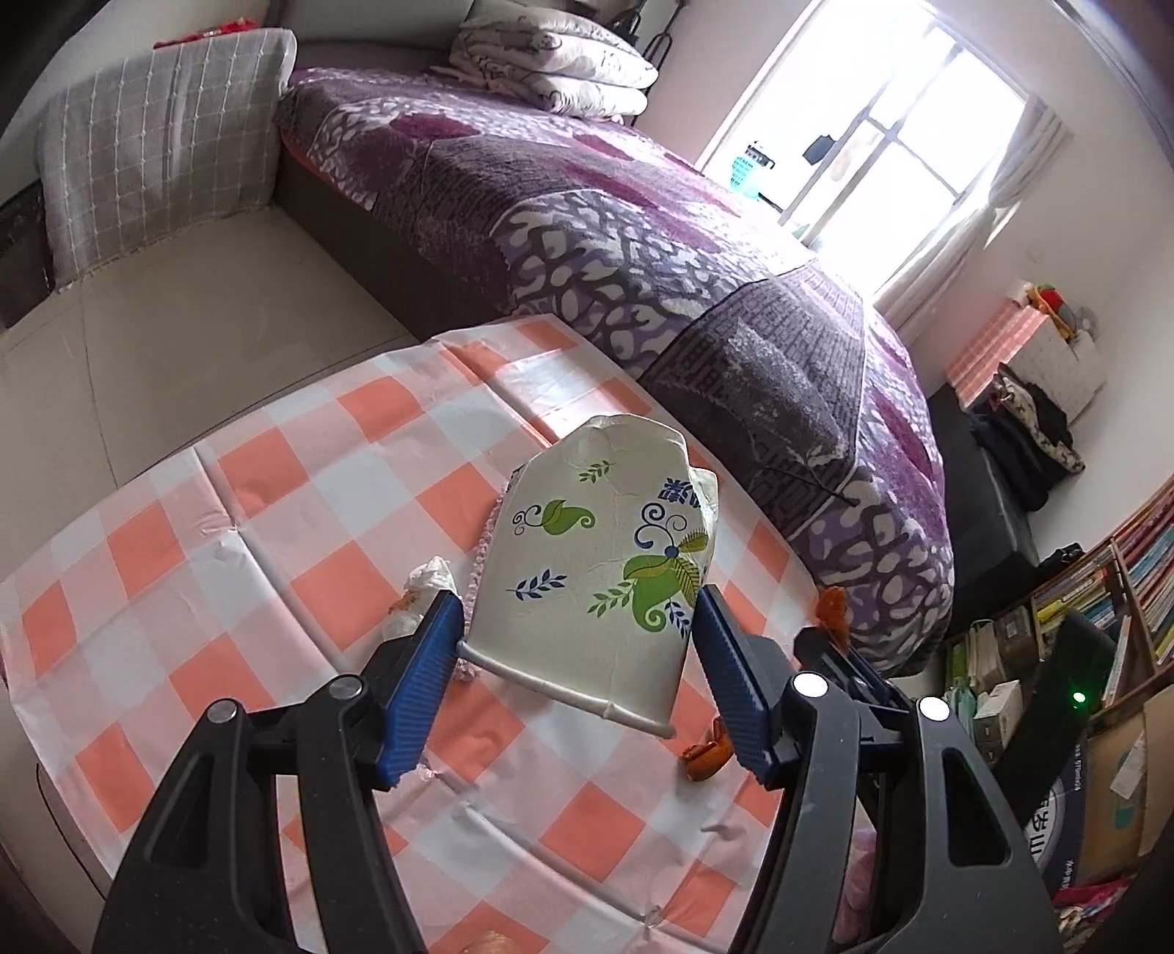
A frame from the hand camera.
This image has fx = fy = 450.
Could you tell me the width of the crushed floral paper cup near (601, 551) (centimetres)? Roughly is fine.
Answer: 6
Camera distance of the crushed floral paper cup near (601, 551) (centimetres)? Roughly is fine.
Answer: 11
